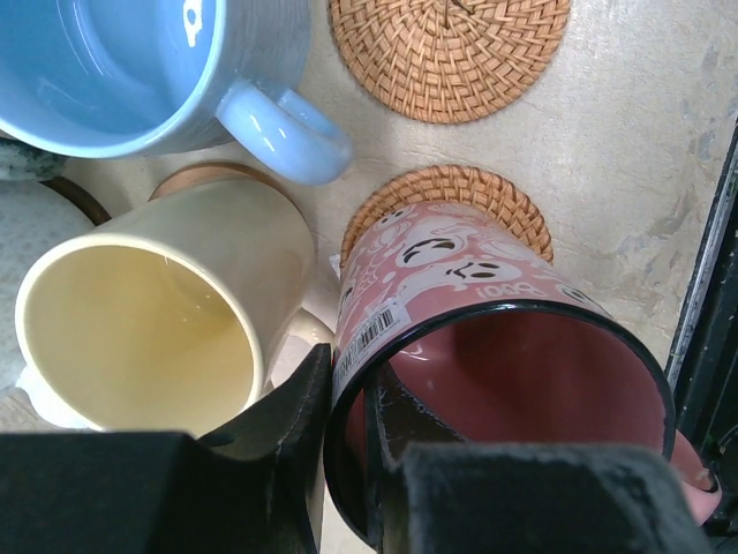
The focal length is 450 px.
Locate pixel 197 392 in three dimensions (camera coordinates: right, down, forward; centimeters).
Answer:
(-7.1, 4.5, 18.0)

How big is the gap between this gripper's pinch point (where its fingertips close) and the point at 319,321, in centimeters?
8.3

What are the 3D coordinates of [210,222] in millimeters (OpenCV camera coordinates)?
(-57, -20, 154)

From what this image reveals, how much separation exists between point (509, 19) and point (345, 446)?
7.03 inches

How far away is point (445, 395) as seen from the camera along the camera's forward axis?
18.3 cm

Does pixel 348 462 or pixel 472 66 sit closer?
pixel 348 462

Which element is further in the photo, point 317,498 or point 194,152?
point 194,152

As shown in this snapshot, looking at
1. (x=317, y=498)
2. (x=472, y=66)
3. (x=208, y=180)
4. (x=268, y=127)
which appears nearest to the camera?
(x=317, y=498)

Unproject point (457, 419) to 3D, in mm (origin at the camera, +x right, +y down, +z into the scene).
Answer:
(31, 52, 168)

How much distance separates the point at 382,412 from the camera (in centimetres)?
8.9

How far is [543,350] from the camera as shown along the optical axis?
16.0 centimetres

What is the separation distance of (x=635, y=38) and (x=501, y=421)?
0.556ft

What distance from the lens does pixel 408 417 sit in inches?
3.42

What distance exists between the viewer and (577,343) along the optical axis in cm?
14.0

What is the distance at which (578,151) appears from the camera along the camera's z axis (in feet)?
0.682

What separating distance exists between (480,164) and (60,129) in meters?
0.165

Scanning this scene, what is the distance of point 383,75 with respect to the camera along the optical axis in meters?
0.196

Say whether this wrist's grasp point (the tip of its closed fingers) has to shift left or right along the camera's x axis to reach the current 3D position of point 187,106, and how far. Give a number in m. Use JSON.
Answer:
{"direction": "left", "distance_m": 0.043}

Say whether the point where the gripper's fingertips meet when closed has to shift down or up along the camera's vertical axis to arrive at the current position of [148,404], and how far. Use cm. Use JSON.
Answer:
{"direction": "down", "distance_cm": 2.2}

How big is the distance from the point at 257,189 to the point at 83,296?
0.083 m

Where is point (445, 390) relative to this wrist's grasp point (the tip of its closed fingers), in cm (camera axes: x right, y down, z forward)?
(3.7, 2.0, 3.7)

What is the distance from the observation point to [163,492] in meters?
0.034

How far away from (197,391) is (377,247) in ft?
0.307

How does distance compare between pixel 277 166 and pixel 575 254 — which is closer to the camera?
pixel 277 166

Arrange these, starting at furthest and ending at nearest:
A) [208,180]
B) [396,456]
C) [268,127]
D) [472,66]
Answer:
[208,180] > [472,66] > [268,127] > [396,456]

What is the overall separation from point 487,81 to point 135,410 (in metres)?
0.195

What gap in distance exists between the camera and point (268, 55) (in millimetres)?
141
